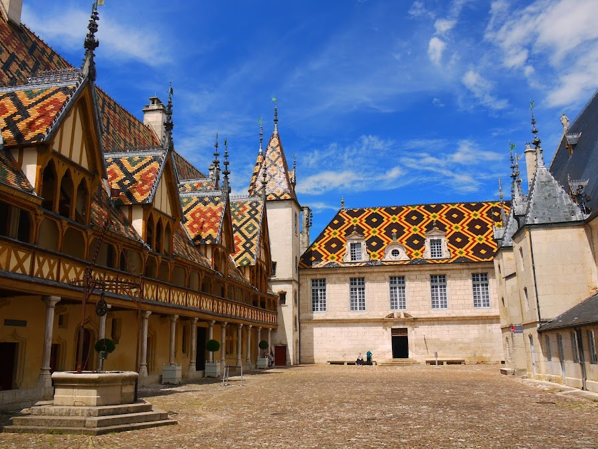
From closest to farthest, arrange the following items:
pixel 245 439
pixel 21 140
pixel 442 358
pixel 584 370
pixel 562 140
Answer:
pixel 245 439, pixel 21 140, pixel 584 370, pixel 562 140, pixel 442 358

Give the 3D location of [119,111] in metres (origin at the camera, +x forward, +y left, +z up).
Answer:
(25.59, 8.42, 5.26)

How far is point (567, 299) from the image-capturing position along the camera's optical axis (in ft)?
66.2

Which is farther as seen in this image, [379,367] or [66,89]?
[379,367]

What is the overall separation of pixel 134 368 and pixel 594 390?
14.2 meters

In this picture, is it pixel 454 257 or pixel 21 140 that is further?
pixel 454 257

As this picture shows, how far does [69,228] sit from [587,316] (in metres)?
15.5

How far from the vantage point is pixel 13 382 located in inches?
526

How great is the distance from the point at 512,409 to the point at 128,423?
790cm

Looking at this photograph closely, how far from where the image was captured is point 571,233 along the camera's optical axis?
2048 centimetres

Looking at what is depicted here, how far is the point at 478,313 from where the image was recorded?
3721 centimetres

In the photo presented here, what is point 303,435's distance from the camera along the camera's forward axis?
336 inches

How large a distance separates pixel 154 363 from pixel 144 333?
310 centimetres

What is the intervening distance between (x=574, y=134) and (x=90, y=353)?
23785 mm

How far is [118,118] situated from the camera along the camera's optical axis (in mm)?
25012

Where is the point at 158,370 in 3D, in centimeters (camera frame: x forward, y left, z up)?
(2096, 538, -560)

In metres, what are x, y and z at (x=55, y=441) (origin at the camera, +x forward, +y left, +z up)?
(7.85, 3.50, -3.12)

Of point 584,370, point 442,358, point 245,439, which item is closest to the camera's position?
point 245,439

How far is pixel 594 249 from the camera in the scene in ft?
65.3

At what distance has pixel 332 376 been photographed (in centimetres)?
2458

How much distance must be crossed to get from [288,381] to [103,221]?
31.4 ft

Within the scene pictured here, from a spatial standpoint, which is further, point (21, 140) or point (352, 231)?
point (352, 231)

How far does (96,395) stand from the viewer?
364 inches
